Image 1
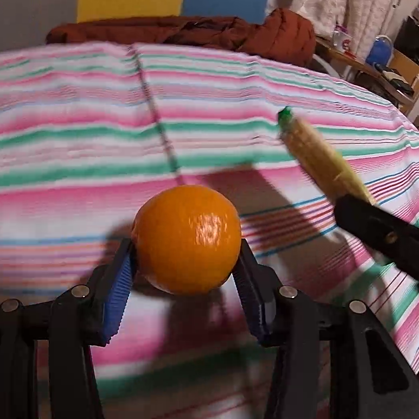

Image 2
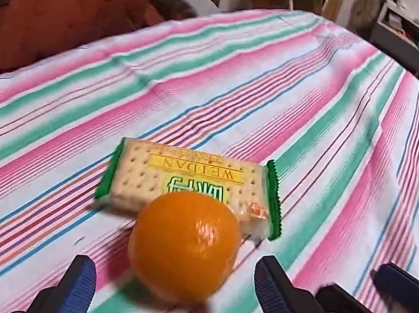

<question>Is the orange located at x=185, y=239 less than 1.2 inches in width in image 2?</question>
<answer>nope</answer>
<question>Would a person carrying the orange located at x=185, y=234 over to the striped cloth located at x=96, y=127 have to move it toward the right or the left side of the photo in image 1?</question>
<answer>left</answer>
